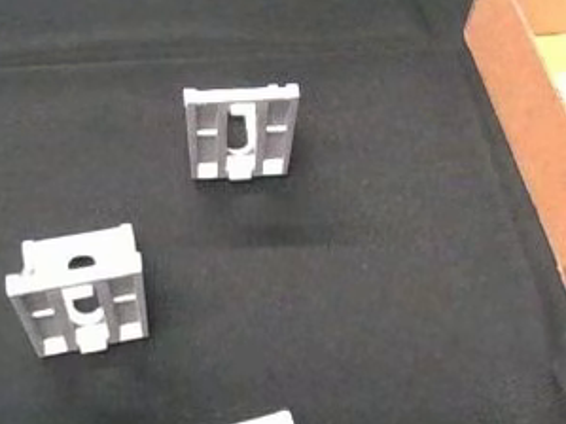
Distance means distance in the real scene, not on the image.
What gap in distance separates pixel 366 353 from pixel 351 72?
11.9 cm

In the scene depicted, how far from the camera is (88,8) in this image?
12.01 inches

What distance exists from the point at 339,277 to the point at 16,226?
0.108 metres

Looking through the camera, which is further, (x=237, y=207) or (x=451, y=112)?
(x=451, y=112)

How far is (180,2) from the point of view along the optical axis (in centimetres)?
31.2

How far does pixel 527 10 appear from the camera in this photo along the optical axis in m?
0.302

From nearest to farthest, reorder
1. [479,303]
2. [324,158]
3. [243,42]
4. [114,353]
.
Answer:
1. [114,353]
2. [479,303]
3. [324,158]
4. [243,42]

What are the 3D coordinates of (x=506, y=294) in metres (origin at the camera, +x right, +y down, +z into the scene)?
(0.070, 0.026, 0.245)

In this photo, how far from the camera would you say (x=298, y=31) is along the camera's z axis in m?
0.308

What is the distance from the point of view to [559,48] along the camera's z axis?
12.30 inches

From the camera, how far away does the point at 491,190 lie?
26.8 centimetres

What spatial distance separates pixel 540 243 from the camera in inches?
10.13

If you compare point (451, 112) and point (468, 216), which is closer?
point (468, 216)

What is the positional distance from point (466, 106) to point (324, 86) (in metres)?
0.054

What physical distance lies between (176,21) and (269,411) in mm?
168

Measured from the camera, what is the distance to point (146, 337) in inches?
8.76

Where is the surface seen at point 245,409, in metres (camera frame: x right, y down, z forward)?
(-0.011, 0.057, 0.213)

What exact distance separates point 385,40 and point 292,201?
0.300 feet

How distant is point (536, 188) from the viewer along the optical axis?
0.264 metres

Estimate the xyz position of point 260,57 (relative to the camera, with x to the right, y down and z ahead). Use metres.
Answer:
(-0.009, -0.061, 0.297)

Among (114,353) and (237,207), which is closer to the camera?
(114,353)

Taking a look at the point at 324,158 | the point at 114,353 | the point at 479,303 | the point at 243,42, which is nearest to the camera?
the point at 114,353

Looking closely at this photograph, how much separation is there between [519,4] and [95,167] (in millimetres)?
174
